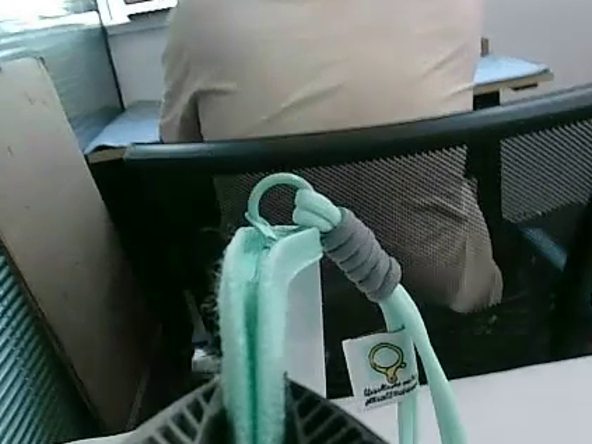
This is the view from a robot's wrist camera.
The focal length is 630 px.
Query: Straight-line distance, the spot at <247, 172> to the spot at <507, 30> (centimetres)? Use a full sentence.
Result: The distance of the spot at <247, 172> from the spot at <507, 30> is about 185.9 cm.
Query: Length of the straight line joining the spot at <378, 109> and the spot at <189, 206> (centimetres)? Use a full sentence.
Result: The 3D distance between the spot at <378, 109> and the spot at <189, 206> comes to 26.5 cm.
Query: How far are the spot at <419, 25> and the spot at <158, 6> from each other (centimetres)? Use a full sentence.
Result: Going straight from the spot at <419, 25> to the spot at <158, 6> covers 158.1 cm.
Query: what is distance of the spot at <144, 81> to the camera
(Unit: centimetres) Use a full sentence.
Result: The distance from the camera to the spot at <144, 81> is 213.7 cm.
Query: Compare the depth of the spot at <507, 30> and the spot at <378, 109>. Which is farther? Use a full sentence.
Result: Between the spot at <507, 30> and the spot at <378, 109>, the one lying at greater depth is the spot at <507, 30>.
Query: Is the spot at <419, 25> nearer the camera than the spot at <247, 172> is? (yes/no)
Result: no
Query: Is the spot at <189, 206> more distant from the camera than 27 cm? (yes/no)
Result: yes
